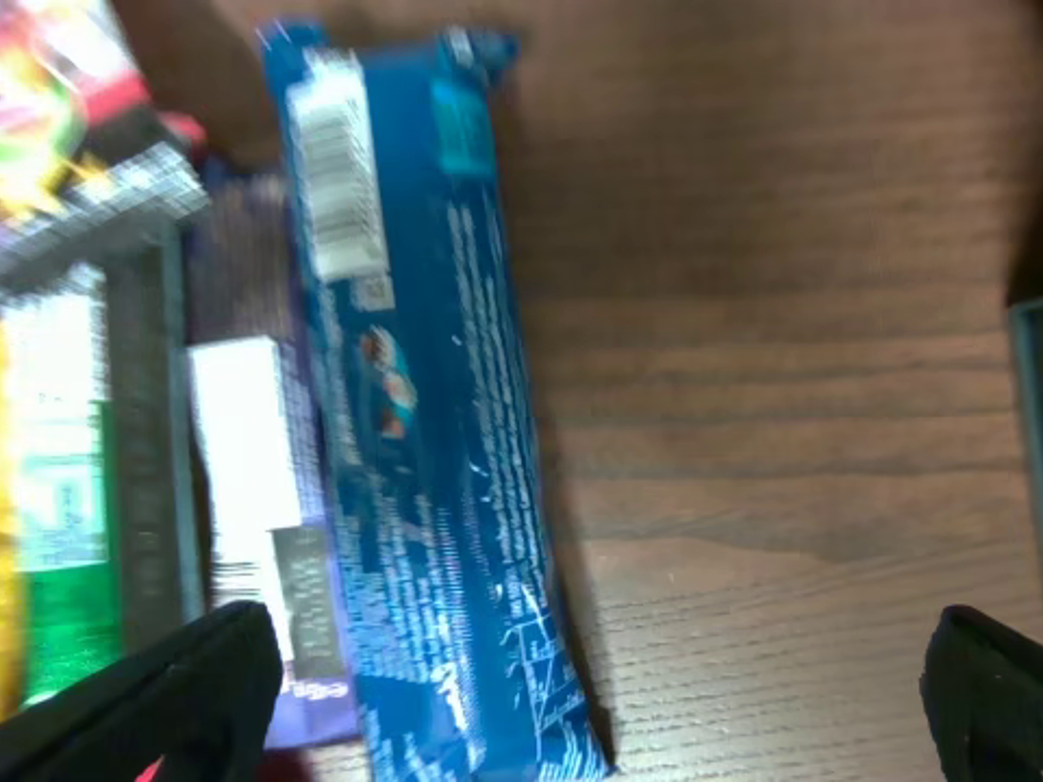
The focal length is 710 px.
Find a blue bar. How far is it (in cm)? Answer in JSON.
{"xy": [429, 415], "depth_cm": 13.4}
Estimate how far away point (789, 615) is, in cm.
18.0
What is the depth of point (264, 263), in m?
0.149
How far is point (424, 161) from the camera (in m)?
0.132
